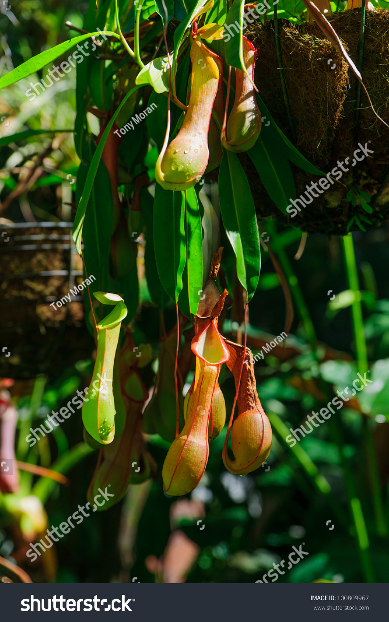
Distance from the spot at pixel 205,383 to the hanging moss basket at 328,117 (centimeters)? Round it. -> 29
Could you estimate how far the hanging moss basket at 328,117 is from the camera (centimeters)? Round it. -> 58
How far away from the viewer does the glossy green leaf at 93,177 sit (centimeters)? Round it. -> 54
Need the farther of the spot at pixel 106,483 and the spot at pixel 205,383 from the camera. -> spot at pixel 106,483
Give the depth of the thin tendril at 175,374 relative to the camera. Report lengths in centimeters. Round it. -> 50
Quick one: depth of the spot at pixel 211,358 (centimeters)? Round it. -> 53
I'd like to know the distance between the glossy green leaf at 93,177 and the spot at pixel 211,358. Report lengths in centimeters. Round it. -> 20
